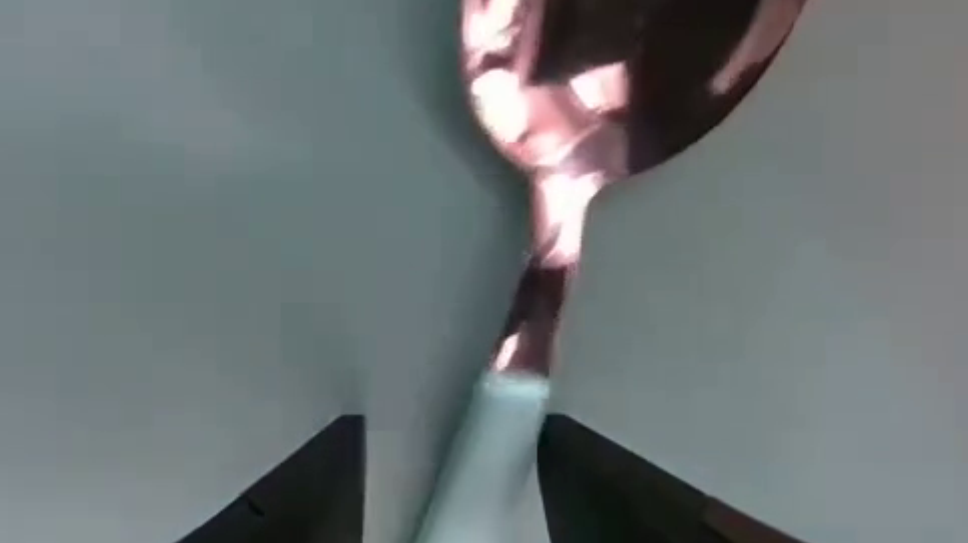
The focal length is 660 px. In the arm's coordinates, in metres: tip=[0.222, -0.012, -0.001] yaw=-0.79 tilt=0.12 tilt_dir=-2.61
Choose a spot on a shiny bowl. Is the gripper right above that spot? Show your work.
Shiny bowl: at (630, 65)
Going straight down, the gripper lands at: (469, 450)
Offset right in the picture ≈ 0.017 m
Offset up in the picture ≈ 0.059 m
Picture right, in the arm's axes = (cos(yaw), sin(yaw)) = (cos(-0.79), sin(-0.79)) = (0.704, -0.710)
Picture up, in the arm's axes = (-sin(yaw), cos(yaw)) = (0.710, 0.704)
Move = offset right × picture right + offset up × picture up = 0.017 × (0.704, -0.710) + 0.059 × (0.710, 0.704) = (0.054, 0.029) m
New position = tip + move = (0.222, -0.012) + (0.054, 0.029) = (0.276, 0.017) m
Length of the move = √(0.054² + 0.029²) = 0.061 m
Lined up (within 0.02 m)? 0.061 ≥ 0.02, so no
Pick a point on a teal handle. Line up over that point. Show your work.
Teal handle: at (469, 523)
Going straight down, the gripper lands at: (469, 450)
Offset right in the picture ≈ 0.001 m
Offset up in the picture ≈ -0.013 m
Picture right, in the arm's axes = (cos(yaw), sin(yaw)) = (cos(-0.79), sin(-0.79)) = (0.704, -0.710)
Picture up, in the arm's axes = (-sin(yaw), cos(yaw)) = (0.710, 0.704)
Move = offset right × picture right + offset up × picture up = 0.001 × (0.704, -0.710) + (-0.013) × (0.710, 0.704) = (-0.009, -0.010) m
New position = tip + move = (0.222, -0.012) + (-0.009, -0.010) = (0.213, -0.022) m
Length of the move = √((-0.009)² + (-0.010)²) = 0.013 m
Lined up to begin with (within 0.02 m)? 0.013 < 0.02, so yes
